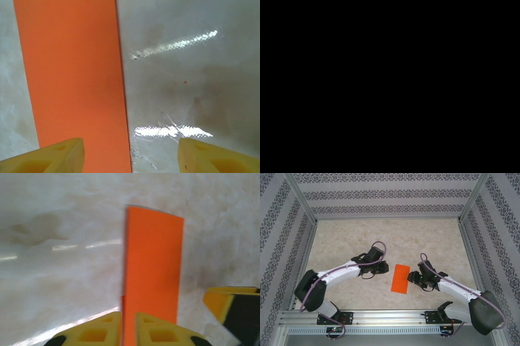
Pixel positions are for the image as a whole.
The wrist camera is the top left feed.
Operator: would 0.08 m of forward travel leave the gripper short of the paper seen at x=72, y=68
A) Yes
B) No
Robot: B
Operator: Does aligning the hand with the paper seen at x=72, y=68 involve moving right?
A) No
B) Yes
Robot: A
